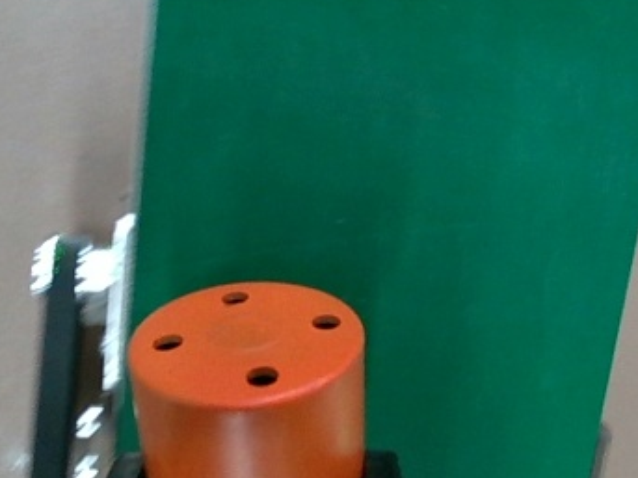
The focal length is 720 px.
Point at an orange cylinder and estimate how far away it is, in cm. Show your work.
Position in the image: (246, 369)
Edge pixels: (147, 469), (361, 469)
Size in the image = 361 - 147 = 214 px
True size ≈ 4.0 cm
Distance = focal length · true size / size in the image = 720 · 4.0 / 214 = 13.5 cm
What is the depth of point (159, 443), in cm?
12.7
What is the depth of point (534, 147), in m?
0.205
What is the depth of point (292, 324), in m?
0.140
